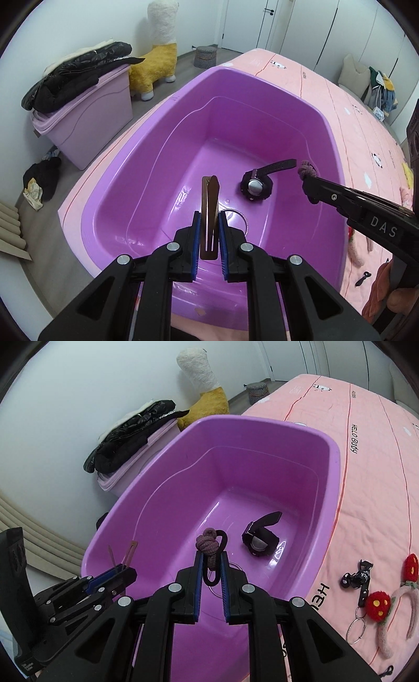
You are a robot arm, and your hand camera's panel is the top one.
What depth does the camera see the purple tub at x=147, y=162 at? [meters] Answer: 0.165 meters
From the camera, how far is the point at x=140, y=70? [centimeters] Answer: 96.5 centimeters
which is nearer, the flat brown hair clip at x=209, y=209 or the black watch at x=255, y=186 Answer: the flat brown hair clip
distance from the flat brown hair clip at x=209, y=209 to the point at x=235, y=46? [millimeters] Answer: 3141 millimeters
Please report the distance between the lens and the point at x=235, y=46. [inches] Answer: 85.5 inches
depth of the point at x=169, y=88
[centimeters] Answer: 134.6 centimeters
